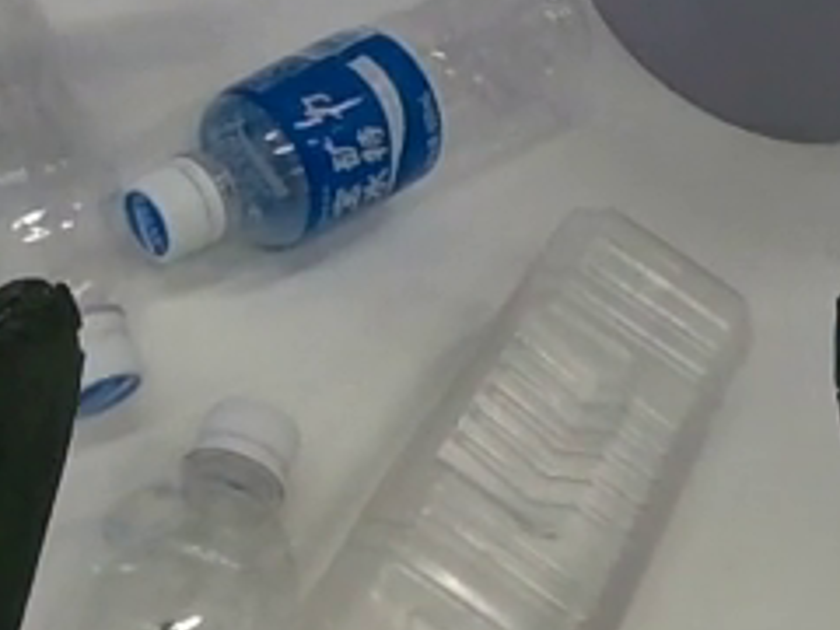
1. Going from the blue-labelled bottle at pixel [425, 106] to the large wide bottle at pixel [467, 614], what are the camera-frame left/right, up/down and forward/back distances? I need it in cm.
2.0 cm to the right, 14.0 cm down, 14.8 cm back
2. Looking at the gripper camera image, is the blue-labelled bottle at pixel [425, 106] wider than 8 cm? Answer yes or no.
no
